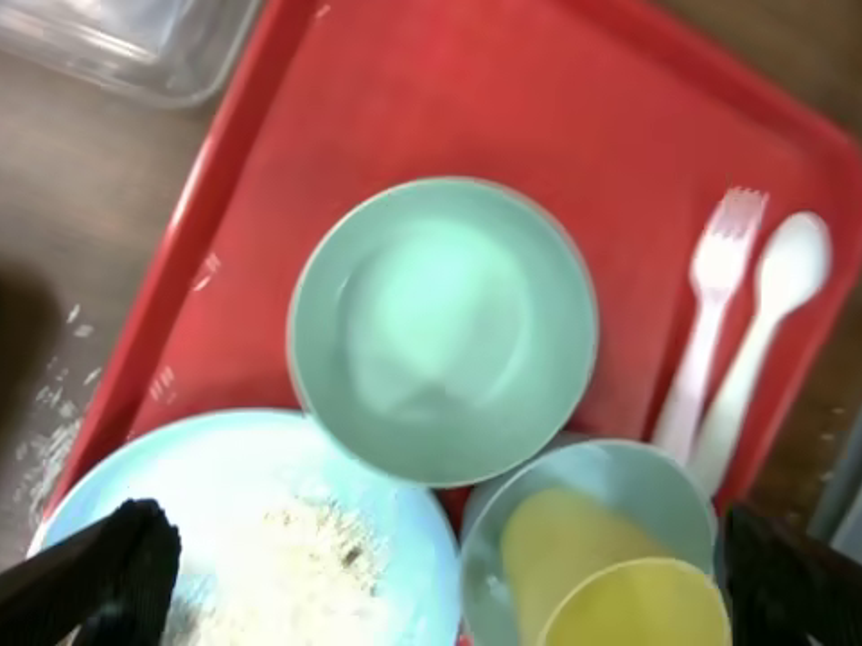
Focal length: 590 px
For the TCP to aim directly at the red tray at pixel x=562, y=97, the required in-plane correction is 5.3 cm right and 4.8 cm up.
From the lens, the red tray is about 26.6 cm away.
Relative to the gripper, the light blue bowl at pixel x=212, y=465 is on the left.
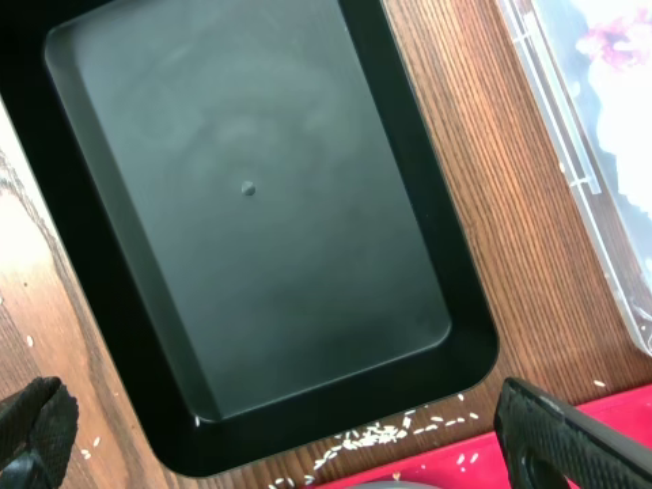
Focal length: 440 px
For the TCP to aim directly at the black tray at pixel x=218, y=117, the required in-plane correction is 3.9 cm left and 2.7 cm up.
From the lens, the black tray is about 25.2 cm away.
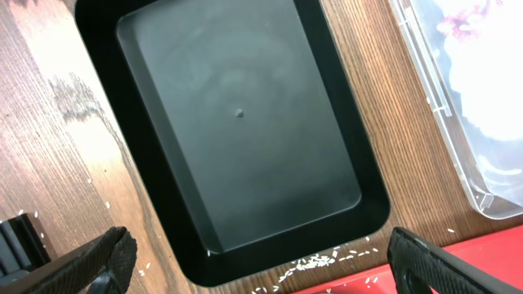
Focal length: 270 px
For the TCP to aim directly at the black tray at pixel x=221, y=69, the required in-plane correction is 3.8 cm left and 2.8 cm up.
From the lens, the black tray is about 25.0 cm away.
